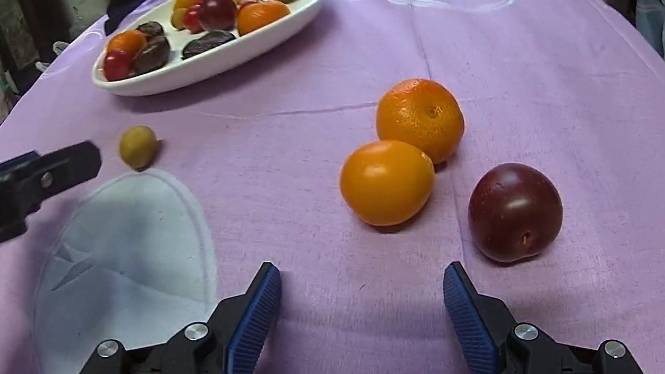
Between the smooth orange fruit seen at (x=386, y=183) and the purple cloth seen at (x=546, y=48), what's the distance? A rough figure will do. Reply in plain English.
I'd say 20 centimeters.
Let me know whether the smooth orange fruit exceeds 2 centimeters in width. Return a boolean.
True
